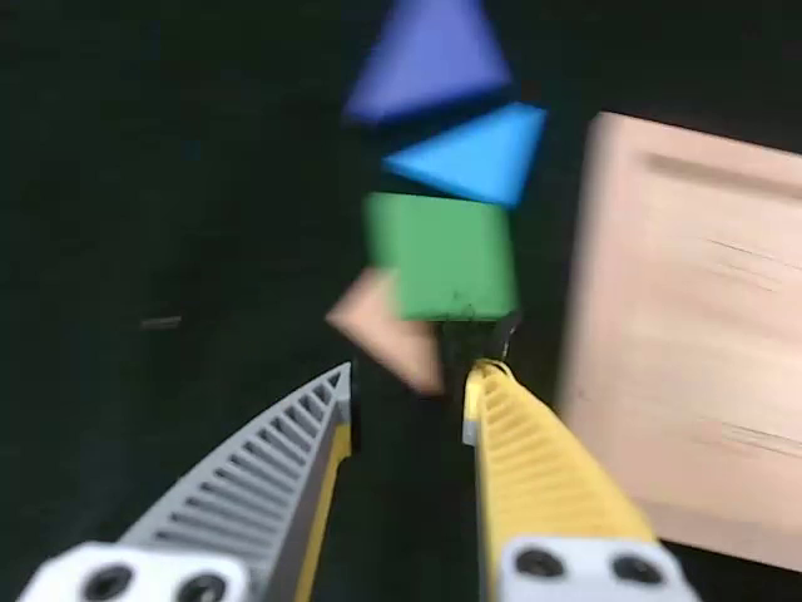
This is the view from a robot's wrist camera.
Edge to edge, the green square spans 0.043 metres.
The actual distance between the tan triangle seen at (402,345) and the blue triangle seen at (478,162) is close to 0.064 metres.
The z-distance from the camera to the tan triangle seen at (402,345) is 0.175 metres.
